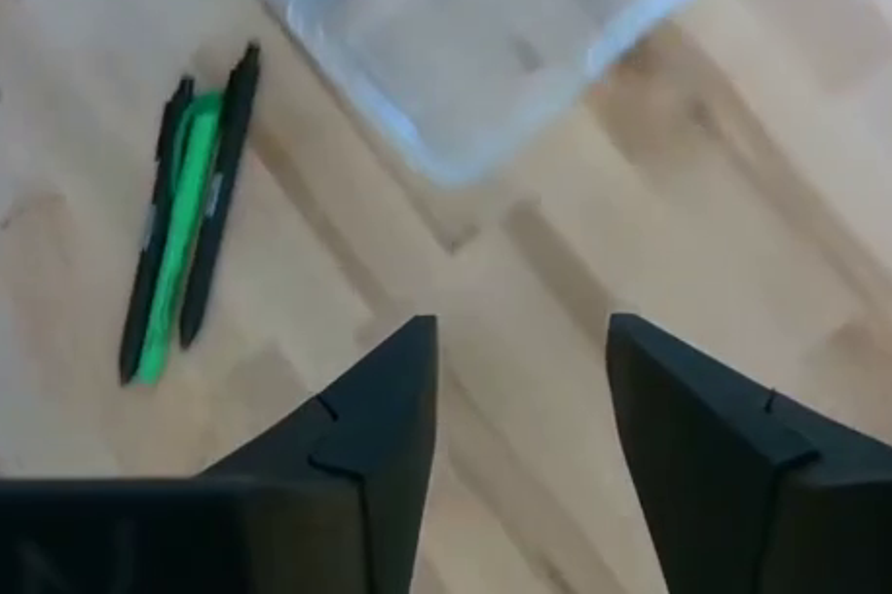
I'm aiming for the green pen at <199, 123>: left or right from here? left
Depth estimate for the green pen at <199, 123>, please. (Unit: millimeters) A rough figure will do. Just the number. 290
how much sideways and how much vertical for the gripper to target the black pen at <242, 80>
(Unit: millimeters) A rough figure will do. left by 120, up by 22
